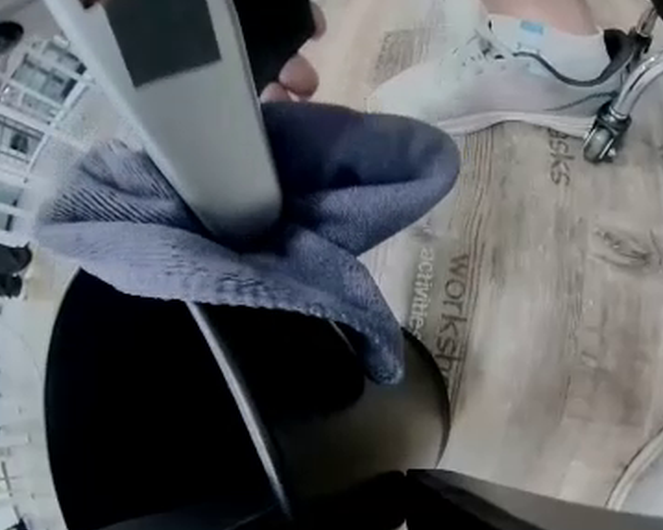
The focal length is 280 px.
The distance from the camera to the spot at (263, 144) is 76 millimetres.
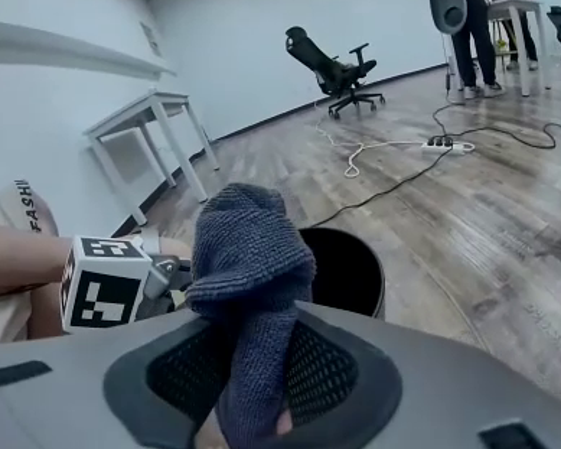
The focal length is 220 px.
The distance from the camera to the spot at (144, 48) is 1892 millimetres.
